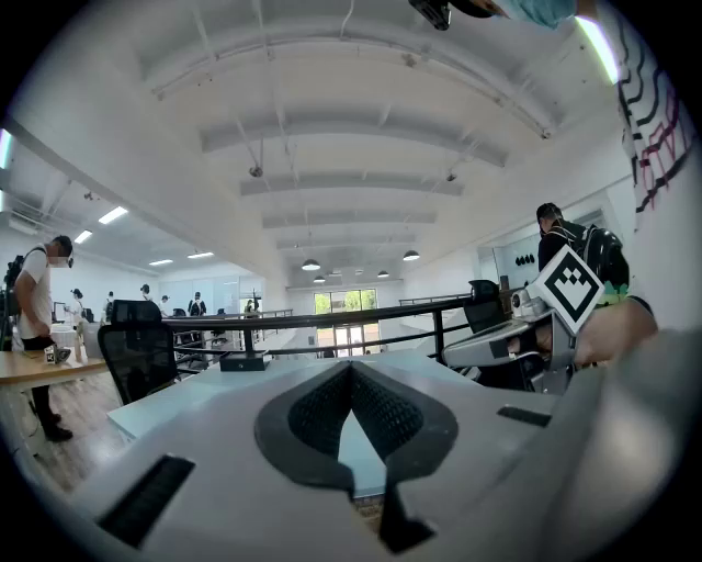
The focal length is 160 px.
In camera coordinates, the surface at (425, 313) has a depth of 119.2 centimeters.
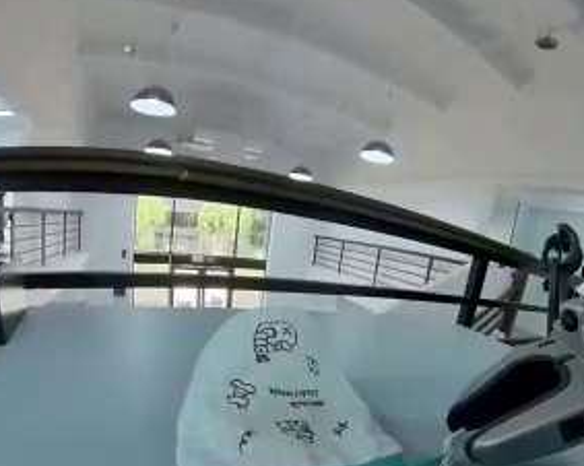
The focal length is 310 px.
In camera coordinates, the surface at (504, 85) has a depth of 413.4 centimeters.
